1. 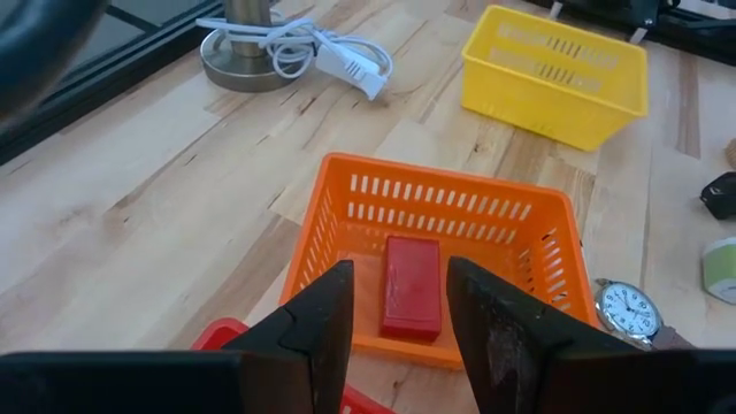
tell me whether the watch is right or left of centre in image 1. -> right
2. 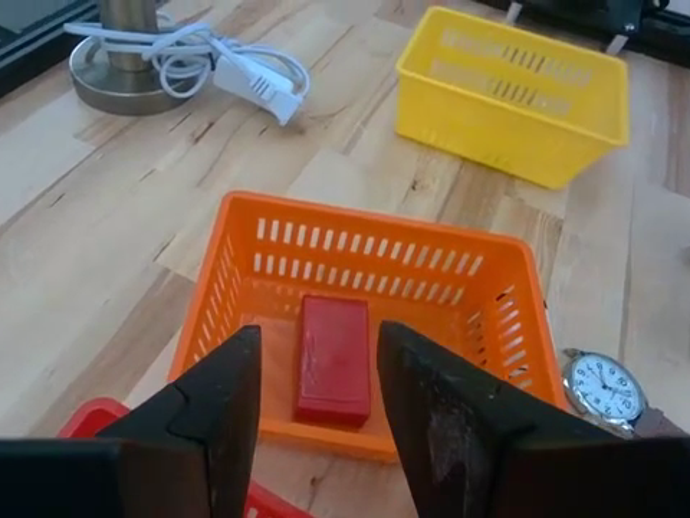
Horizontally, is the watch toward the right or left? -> right
